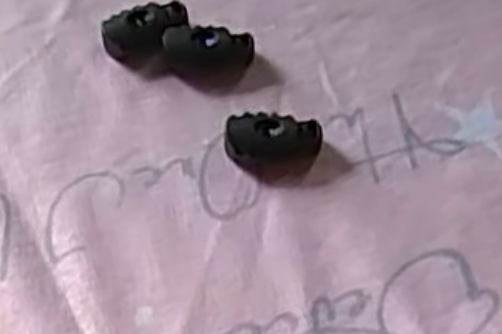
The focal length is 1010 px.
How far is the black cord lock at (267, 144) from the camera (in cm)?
30.1
